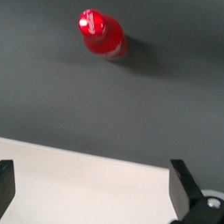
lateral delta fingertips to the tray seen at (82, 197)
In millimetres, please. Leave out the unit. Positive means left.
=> 32
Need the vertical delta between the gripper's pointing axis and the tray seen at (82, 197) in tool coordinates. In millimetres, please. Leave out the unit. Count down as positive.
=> 193
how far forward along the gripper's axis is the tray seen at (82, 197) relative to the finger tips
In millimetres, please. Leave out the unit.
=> 271
